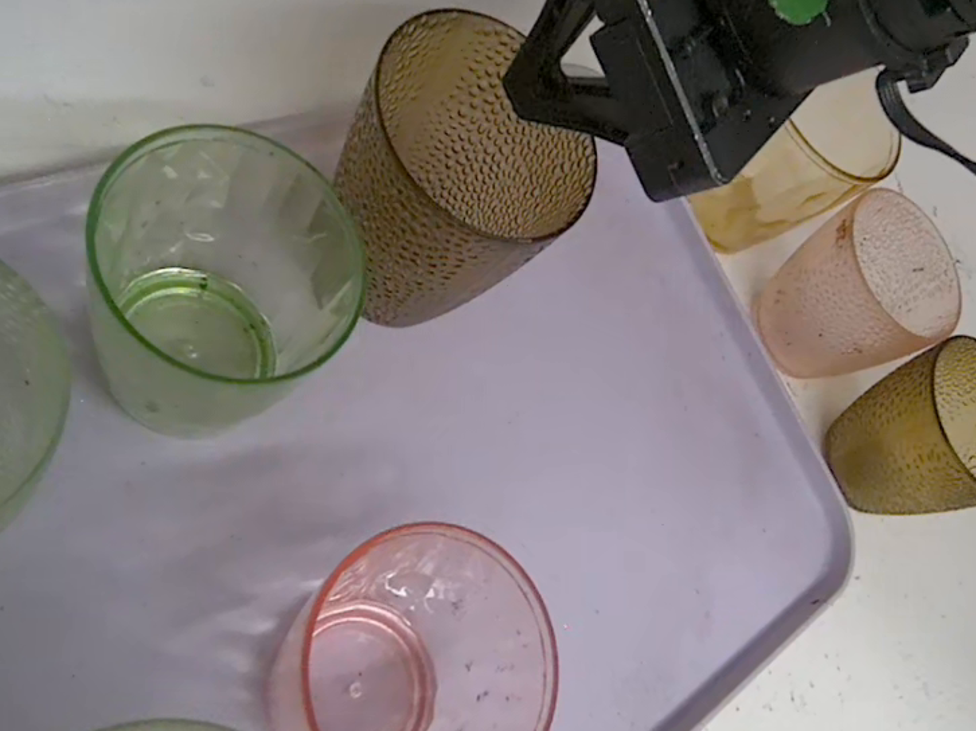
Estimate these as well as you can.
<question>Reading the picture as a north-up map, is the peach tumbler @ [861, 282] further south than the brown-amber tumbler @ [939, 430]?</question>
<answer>no</answer>
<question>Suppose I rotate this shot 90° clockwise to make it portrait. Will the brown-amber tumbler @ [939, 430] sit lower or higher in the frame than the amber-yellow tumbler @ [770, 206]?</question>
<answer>lower</answer>
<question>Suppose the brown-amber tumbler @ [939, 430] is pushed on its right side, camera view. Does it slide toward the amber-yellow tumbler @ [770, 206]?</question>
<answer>yes</answer>
